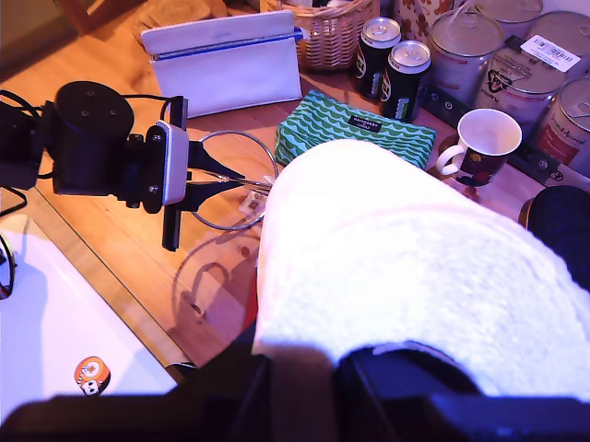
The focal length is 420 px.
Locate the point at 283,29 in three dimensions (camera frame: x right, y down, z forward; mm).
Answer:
(-26, -289, 622)

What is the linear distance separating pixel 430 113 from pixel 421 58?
0.388ft

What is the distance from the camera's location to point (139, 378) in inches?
19.01

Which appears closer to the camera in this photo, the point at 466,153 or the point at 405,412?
the point at 405,412

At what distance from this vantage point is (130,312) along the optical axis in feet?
1.75

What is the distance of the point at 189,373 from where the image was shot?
1.616ft

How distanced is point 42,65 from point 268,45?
0.47m

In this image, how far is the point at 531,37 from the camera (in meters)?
0.59

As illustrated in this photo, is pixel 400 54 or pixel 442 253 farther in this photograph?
pixel 400 54

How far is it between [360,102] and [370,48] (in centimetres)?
9.9

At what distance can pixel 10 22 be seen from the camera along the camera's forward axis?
2.791ft

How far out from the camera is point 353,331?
89 millimetres

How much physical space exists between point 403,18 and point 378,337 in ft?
2.56

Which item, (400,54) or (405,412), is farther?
(400,54)

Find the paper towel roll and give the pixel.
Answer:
(414,275)

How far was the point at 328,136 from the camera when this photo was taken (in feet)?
2.13

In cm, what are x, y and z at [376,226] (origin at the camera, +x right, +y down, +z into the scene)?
(1.5, 0.1, 8.4)

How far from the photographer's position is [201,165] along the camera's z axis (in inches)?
18.13
